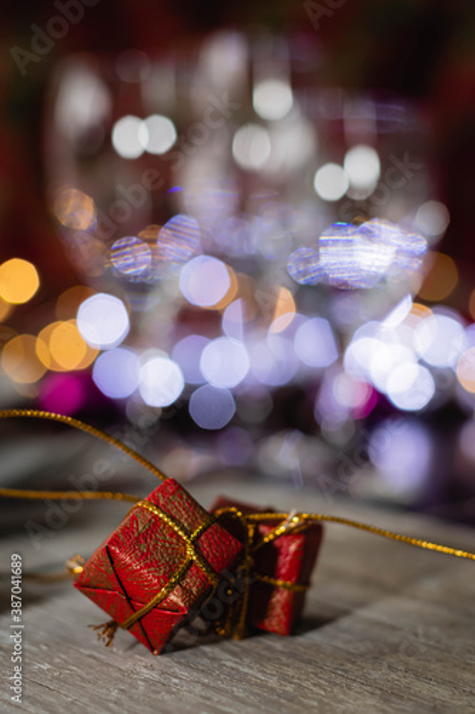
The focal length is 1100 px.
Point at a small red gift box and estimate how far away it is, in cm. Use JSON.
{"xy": [159, 564], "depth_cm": 19.4}
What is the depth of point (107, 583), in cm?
19.6
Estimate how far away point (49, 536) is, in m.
0.252
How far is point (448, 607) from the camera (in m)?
0.219
